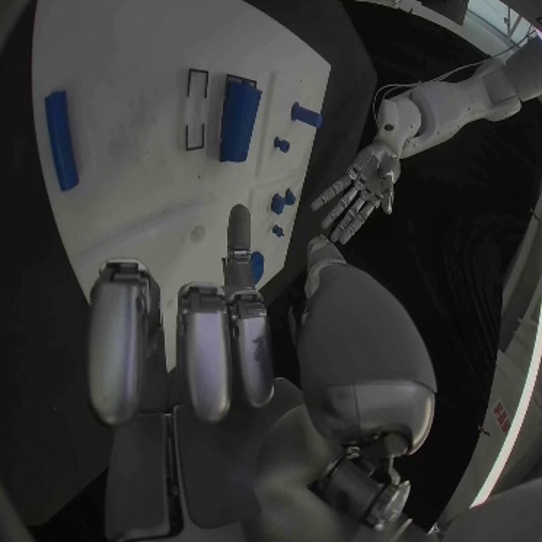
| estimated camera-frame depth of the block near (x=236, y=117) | 15.0cm |
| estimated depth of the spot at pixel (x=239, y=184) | 23.5cm |
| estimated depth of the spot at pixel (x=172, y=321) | 22.7cm |
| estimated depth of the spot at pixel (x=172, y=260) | 18.7cm |
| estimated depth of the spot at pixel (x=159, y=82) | 10.7cm |
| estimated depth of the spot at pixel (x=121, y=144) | 10.8cm |
